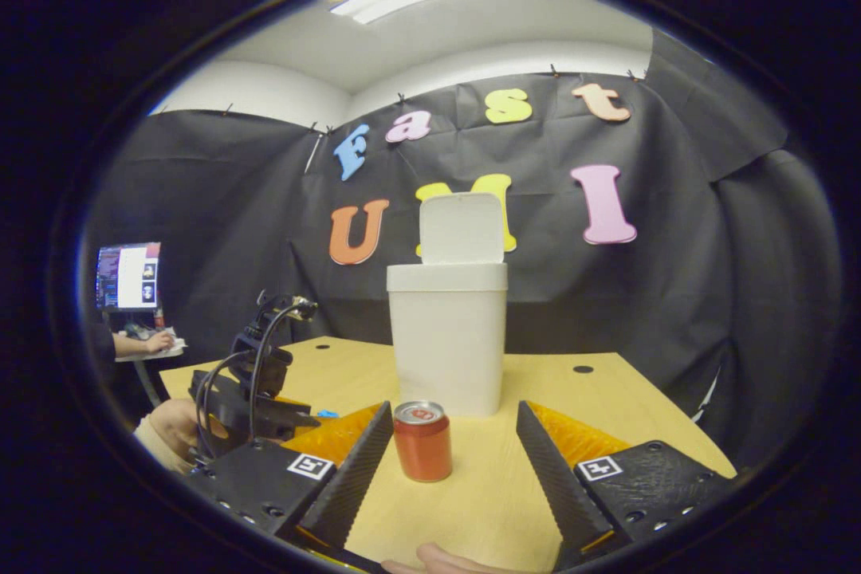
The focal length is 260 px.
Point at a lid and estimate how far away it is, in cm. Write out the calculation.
Pixel: (459, 216)
Endpoints: (419, 229), (502, 227)
Span in pixels = sqrt((502 - 419)^2 + (229 - 227)^2) = 83 px
True span ≈ 19.1 cm
Depth = focal length * true span / span in pixels = 260 * 19.1 / 83 = 59.8 cm
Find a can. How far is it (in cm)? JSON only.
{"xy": [420, 419], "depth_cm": 22.7}
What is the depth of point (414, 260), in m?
0.89
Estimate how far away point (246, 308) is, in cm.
84.7
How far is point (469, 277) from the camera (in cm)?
37.6
